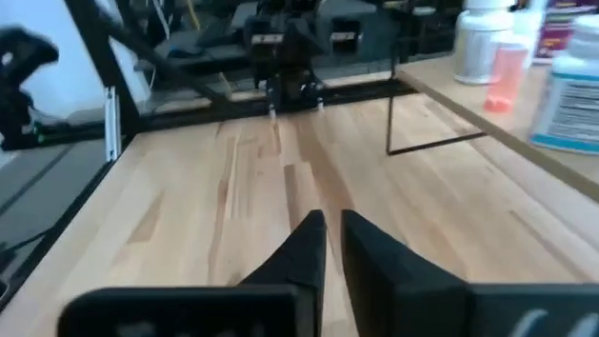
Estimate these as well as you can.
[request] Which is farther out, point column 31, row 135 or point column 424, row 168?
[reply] point column 31, row 135
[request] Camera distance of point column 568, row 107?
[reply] 196 mm
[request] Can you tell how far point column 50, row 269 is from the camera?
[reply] 373 mm
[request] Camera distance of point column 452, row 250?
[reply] 328 mm
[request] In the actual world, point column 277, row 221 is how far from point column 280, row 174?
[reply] 105 mm
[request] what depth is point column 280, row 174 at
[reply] 489 mm
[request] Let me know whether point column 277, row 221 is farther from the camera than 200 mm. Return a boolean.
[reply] true
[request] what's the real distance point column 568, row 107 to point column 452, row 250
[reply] 186 mm
